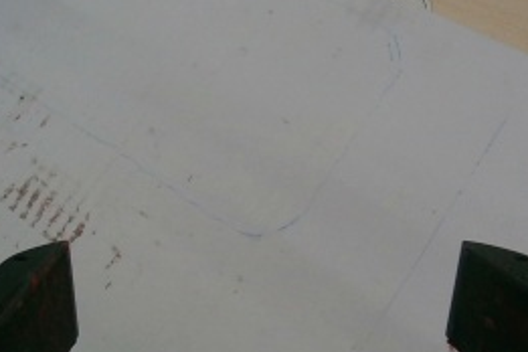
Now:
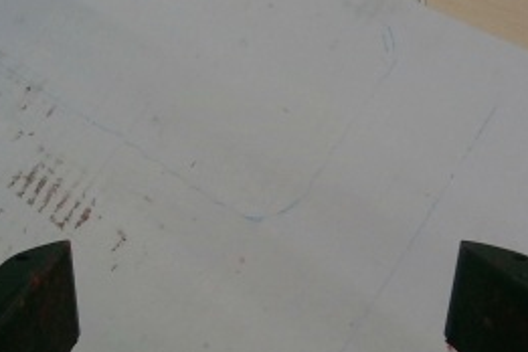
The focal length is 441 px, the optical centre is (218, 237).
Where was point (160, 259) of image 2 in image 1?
[156, 277]
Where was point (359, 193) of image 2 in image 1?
[362, 209]
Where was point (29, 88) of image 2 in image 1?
[22, 97]
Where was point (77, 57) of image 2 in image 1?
[72, 65]
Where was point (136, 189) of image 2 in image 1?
[131, 203]
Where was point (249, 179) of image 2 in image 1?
[248, 193]
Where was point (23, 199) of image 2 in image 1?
[15, 213]
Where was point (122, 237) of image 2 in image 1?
[116, 254]
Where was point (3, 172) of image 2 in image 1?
out of view
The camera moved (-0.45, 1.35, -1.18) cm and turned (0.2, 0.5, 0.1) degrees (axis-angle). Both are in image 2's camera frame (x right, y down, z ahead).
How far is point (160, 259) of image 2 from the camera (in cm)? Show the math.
In image 1: (156, 277)
Lens distortion: small
With the camera's turn undone = (156, 277) rotated by (-0.2, -0.5, -0.1) degrees = (152, 279)
Parallax in y = 279 - 259 = 20 px
Pixels from centre = 279 - 237 = 42 px
Depth = (focal length * move down - pixels from centre * move ahead) / parallax = (441 * 1.35 - 42 * (-1.18)) / 20 = (595.35 - (-49.56)) / 20 = 644.91 / 20 = 32.2 cm
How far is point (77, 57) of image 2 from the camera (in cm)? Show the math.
In image 1: (72, 65)
Lens distortion: small
With the camera's turn undone = (72, 65) rotated by (-0.2, -0.5, -0.1) degrees = (68, 67)
Parallax in y = 67 - 57 = 10 px
Pixels from centre = 67 - 237 = -170 px
Depth = (focal length * move down - pixels from centre * move ahead) / parallax = (441 * 1.35 - (-170) * (-1.18)) / 10 = (595.35 - 200.6) / 10 = 394.75 / 10 = 39.5 cm
